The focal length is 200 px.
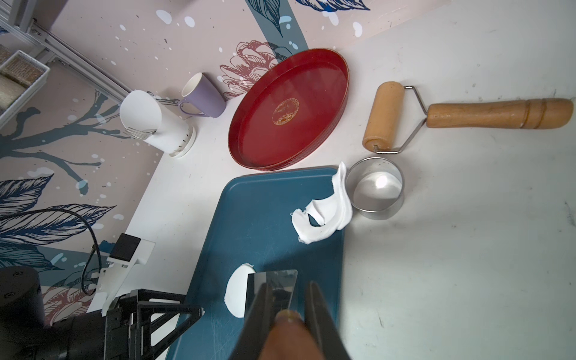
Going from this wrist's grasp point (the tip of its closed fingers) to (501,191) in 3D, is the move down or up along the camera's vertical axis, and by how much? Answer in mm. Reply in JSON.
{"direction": "up", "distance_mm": 37}

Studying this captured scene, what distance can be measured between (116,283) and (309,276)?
0.257 m

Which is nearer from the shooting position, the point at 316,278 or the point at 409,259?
the point at 409,259

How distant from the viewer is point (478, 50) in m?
0.289

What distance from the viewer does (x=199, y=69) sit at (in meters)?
0.588

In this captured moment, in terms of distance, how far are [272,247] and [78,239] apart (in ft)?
2.106

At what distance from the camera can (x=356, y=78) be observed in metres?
0.392

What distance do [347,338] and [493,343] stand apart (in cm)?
12.5

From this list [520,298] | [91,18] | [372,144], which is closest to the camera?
[520,298]

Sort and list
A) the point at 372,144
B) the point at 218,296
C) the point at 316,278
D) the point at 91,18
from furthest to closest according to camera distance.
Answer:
the point at 91,18 → the point at 218,296 → the point at 372,144 → the point at 316,278

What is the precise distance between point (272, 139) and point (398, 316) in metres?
0.346

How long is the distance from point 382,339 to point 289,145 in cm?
30.7

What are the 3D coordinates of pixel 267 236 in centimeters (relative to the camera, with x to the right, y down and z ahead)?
(-3.5, 9.0, 32.9)

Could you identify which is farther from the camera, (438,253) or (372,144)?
(372,144)

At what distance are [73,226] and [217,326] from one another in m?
0.580

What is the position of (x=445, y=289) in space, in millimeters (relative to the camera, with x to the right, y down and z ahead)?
(155, 103, 199)

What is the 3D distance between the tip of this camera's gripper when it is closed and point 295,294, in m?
0.190

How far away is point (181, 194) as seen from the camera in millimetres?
538

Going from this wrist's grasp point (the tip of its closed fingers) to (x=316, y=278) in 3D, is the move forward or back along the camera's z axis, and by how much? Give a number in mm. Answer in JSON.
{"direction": "forward", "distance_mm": 165}

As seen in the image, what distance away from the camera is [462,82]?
0.920 feet

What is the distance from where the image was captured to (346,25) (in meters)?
0.433

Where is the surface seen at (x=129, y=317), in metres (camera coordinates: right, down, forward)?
(-0.196, 0.159, 0.247)

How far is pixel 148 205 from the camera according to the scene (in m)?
0.614

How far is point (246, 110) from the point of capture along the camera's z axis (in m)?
0.534

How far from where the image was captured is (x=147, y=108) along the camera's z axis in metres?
0.577

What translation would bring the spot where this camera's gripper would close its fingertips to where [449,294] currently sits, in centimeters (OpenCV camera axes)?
(15.5, 5.6, 10.1)

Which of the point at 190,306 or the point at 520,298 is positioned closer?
the point at 520,298
